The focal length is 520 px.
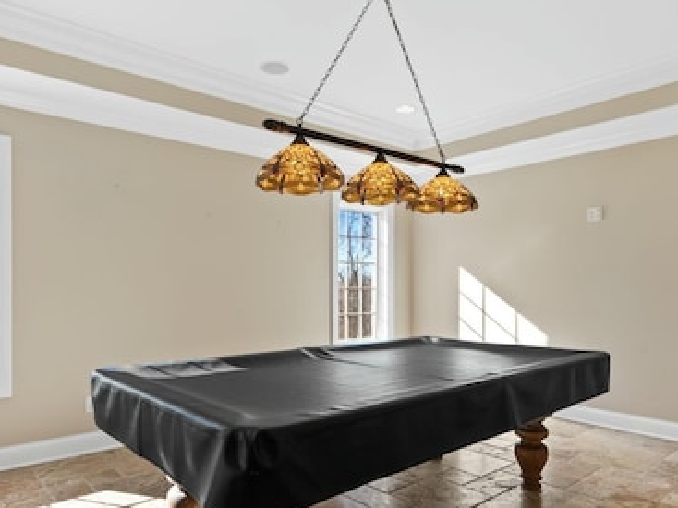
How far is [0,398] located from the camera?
3.44 metres

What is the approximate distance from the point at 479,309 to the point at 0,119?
445cm

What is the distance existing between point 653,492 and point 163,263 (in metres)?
3.72

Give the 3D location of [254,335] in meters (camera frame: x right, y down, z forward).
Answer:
(-0.78, 0.75, 4.76)

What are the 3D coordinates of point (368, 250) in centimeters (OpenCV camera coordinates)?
(34, -3, 606)

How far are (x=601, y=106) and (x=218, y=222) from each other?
3.35 metres

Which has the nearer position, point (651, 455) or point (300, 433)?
point (300, 433)

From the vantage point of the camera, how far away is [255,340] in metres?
4.77

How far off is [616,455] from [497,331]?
174 centimetres

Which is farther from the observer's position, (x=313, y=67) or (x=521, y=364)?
(x=313, y=67)

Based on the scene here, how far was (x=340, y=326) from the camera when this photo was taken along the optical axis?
5649mm

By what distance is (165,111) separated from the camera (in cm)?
401

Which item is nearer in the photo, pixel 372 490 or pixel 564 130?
pixel 372 490

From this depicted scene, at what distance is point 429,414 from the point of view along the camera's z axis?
1.89 metres

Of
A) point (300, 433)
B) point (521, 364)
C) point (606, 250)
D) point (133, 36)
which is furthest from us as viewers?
point (606, 250)

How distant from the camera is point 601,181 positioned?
15.1 ft

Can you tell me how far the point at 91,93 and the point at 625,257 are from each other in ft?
14.2

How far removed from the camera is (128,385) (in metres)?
2.08

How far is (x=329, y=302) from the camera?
533 cm

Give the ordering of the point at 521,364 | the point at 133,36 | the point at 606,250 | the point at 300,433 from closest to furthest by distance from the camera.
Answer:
1. the point at 300,433
2. the point at 521,364
3. the point at 133,36
4. the point at 606,250

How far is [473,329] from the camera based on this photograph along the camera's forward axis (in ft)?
18.0

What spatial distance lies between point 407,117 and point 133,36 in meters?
2.65

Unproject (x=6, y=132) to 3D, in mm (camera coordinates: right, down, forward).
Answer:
(-2250, -818, 3558)
